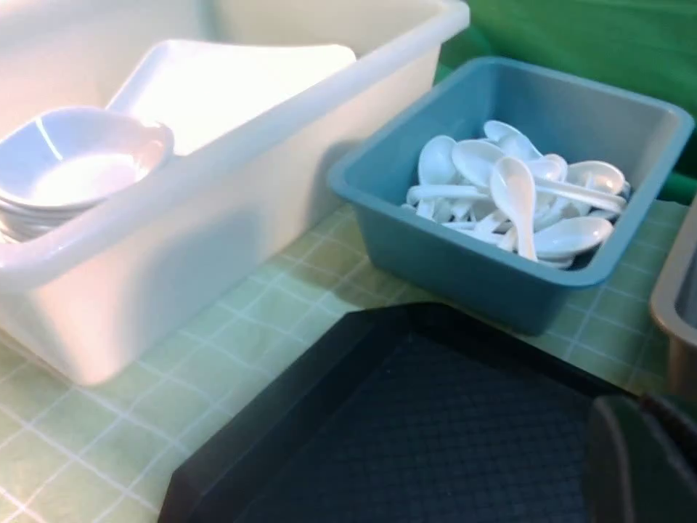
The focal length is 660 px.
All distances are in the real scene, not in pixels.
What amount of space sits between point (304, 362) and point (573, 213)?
24.1 cm

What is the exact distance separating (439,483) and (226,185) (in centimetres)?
24.7

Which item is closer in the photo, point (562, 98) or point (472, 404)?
point (472, 404)

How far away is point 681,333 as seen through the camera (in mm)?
365

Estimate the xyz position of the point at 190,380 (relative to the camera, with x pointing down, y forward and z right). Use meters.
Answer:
(0.084, 0.472, -0.111)

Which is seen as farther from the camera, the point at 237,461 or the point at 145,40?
the point at 145,40

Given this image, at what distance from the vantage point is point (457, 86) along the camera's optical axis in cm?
59.1

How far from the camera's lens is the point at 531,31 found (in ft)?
2.138

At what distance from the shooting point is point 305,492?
0.392 m

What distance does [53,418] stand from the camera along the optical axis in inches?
18.07

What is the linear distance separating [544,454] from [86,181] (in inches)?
14.41

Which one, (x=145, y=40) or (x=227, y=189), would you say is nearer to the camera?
(x=227, y=189)

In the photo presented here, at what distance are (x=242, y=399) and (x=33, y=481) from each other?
0.133 metres

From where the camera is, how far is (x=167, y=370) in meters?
0.483

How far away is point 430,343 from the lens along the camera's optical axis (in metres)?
0.471

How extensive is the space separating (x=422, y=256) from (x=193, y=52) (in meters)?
0.406

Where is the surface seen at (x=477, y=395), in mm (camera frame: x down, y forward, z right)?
(88, 425, 84)

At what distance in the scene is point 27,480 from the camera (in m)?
0.421

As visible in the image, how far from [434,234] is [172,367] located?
0.211 m

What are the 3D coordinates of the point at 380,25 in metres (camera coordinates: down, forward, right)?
(-0.244, 0.687, 0.033)

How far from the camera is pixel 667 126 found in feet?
1.775
